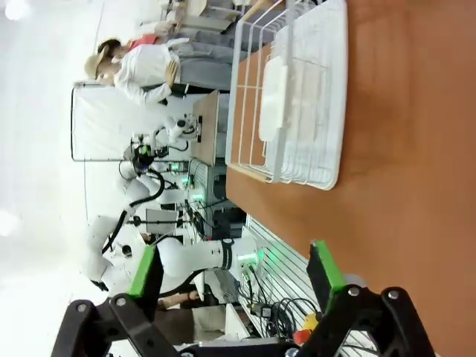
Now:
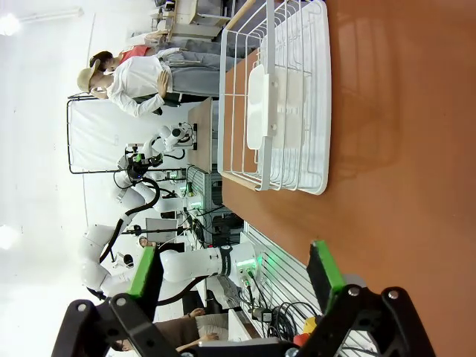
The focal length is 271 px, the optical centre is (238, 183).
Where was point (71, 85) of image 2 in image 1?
[78, 70]
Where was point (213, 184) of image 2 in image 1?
[215, 177]
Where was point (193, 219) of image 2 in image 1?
[194, 212]
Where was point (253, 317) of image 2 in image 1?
[251, 313]
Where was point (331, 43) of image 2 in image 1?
[347, 40]
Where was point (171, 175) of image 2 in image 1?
[173, 167]
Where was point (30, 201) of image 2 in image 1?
[30, 186]
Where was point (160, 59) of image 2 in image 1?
[169, 48]
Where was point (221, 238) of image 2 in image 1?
[221, 232]
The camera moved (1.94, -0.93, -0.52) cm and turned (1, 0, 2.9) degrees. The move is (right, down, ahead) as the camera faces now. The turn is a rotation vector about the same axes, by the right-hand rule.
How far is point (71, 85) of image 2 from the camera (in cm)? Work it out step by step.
Same point in image 1: (78, 70)
Lens distortion: too large to triangulate
Depth ~ 312.0 cm
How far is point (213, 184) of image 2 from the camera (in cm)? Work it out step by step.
Same point in image 1: (215, 177)
Lens distortion: small
Without the rotation = (215, 177) rotated by (-1, 0, -2.9) degrees = (215, 183)
Shift in x = 215 - 213 = 2 px, too small to triangulate
Depth ~ 220.5 cm
